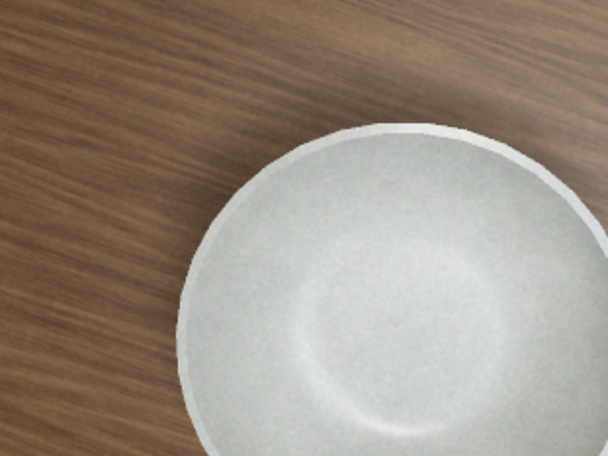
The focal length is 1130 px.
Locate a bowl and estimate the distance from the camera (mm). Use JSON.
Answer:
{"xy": [407, 345], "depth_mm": 365}

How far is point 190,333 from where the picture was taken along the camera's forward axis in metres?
0.35

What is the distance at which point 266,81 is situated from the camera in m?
0.36

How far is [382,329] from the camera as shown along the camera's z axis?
1.199 feet

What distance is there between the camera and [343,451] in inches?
14.54

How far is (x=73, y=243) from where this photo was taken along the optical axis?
38.0 cm

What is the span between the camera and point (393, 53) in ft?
1.16

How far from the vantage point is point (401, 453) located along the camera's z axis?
0.37 metres

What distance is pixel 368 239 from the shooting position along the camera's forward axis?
36.1 cm

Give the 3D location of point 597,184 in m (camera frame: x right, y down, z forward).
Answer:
(0.093, -0.014, 0.351)

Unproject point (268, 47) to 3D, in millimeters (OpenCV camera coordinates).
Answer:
(-11, -57, 358)
